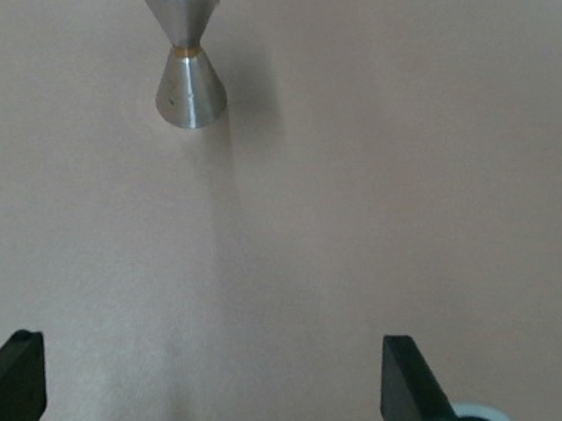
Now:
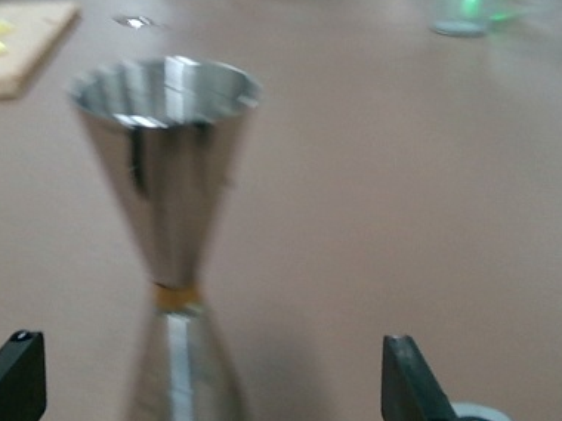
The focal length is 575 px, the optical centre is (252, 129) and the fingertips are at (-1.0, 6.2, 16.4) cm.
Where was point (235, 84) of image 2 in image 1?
out of view
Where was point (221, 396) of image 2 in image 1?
[210, 90]
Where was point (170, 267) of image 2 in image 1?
[181, 37]
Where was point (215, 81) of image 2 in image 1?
out of view
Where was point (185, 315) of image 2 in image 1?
[190, 57]
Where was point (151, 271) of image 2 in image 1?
[170, 39]
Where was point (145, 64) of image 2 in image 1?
out of view
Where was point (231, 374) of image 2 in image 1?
[216, 78]
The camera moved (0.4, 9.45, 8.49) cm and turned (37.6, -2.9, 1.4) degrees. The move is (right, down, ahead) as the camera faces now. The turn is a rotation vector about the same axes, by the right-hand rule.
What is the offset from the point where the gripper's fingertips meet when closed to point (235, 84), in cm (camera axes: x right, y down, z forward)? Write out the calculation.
In image 1: out of view, so can't triangulate
Depth: about 14.8 cm
Right of the camera = (x - centre x) * depth / focal length = (235 - 252) * 14.8 / 575 = -0.4 cm
Down from the camera = (y - centre y) * depth / focal length = (84 - 129) * 14.8 / 575 = -1.2 cm
Offset = (right, down, depth) - fingertips = (-0.4, -1.2, 14.8) - (-1.0, 6.2, 16.4) = (0.6, -7.4, -1.6) cm
Between the fingers? no
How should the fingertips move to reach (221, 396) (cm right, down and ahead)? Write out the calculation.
In image 1: (210, 90)
Lens distortion: small
Without the rotation = (210, 90) rotated by (-37.6, 2.9, -1.4) degrees = (239, 513)
Shift in y = 513 - 396 = 117 px
Pixels from centre = 513 - 129 = 384 px
Depth = (focal length * move down - pixels from centre * move ahead) / shift = (575 * 9.45 - 384 * 8.49) / 117 = (5433.75 - 3260.16) / 117 = 2173.59 / 117 = 18.6 cm
Right of the camera = (x - centre x) * depth / focal length = (221 - 252) * 18.6 / 575 = -1.0 cm
Down from the camera = (y - centre y) * depth / focal length = (396 - 129) * 18.6 / 575 = 8.6 cm
Offset = (right, down, depth) - fingertips = (-1.0, 8.6, 18.6) - (-1.0, 6.2, 16.4) = (0.0, 2.4, 2.2) cm
Between the fingers? no
